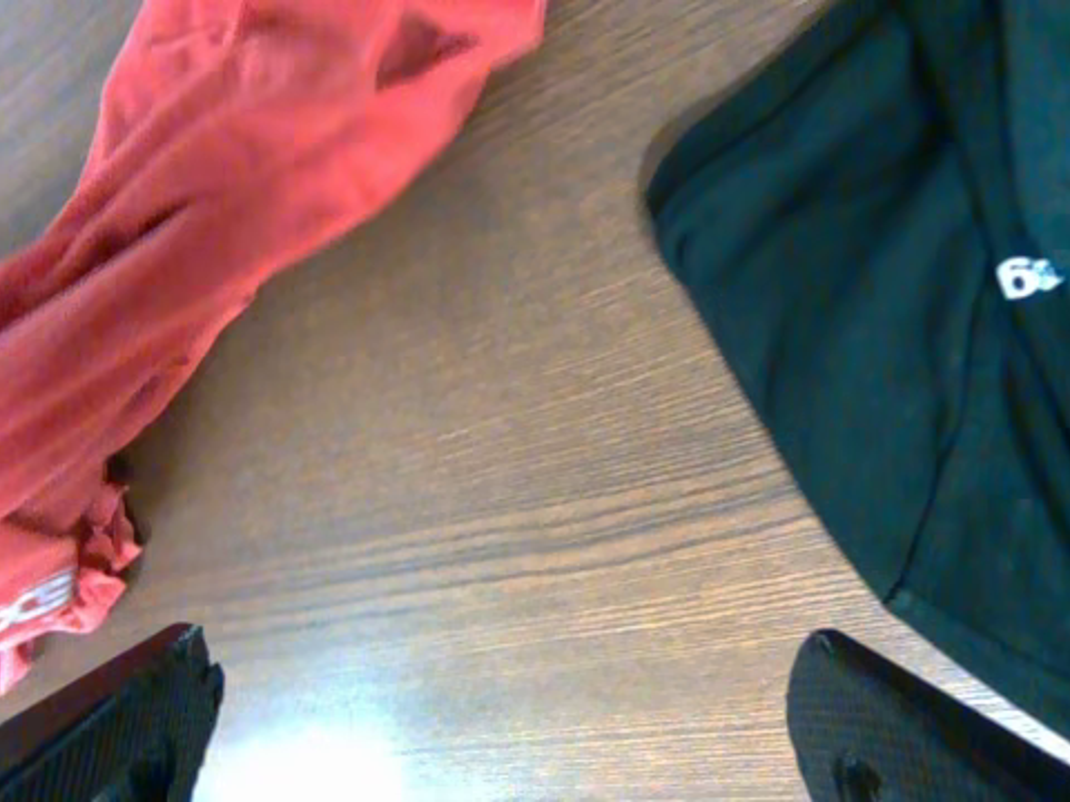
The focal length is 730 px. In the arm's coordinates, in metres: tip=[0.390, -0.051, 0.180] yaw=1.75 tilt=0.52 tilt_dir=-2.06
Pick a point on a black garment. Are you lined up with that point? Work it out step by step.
Black garment: pixel (848, 241)
Spot straight below the gripper: (716, 443)
Offset right in the picture ≈ 0.040 m
Offset up in the picture ≈ 0.070 m
Picture right, in the arm's axes = (cos(yaw), sin(yaw)) = (cos(1.75), sin(1.75)) = (-0.178, 0.984)
Picture up, in the arm's axes = (-sin(yaw), cos(yaw)) = (-0.984, -0.178)
Move = offset right * picture right + offset up * picture up = 0.040 * (-0.178, 0.984) + 0.070 * (-0.984, -0.178) = (-0.076, 0.027) m
Goal = tip + move = (0.390, -0.051) + (-0.076, 0.027) = (0.314, -0.024) m
Length of the move = sqrt((-0.076)^2 + 0.027^2) = 0.081 m
Lined up (within 0.02 m)? 0.081 >= 0.02, so no
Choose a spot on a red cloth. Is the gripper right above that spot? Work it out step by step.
Red cloth: pixel (288, 101)
Spot straight below the gripper: (716, 443)
Offset right in the picture ≈ -0.145 m
Offset up in the picture ≈ 0.122 m
Picture right, in the arm's axes = (cos(yaw), sin(yaw)) = (cos(1.75), sin(1.75)) = (-0.178, 0.984)
Picture up, in the arm's axes = (-sin(yaw), cos(yaw)) = (-0.984, -0.178)
Move = offset right * picture right + offset up * picture up = -0.145 * (-0.178, 0.984) + 0.122 * (-0.984, -0.178) = (-0.094, -0.164) m
Goal = tip + move = (0.390, -0.051) + (-0.094, -0.164) = (0.296, -0.215) m
Length of the move = sqrt((-0.094)^2 + (-0.164)^2) = 0.189 m
Lined up (within 0.02 m)? 0.189 >= 0.02, so no
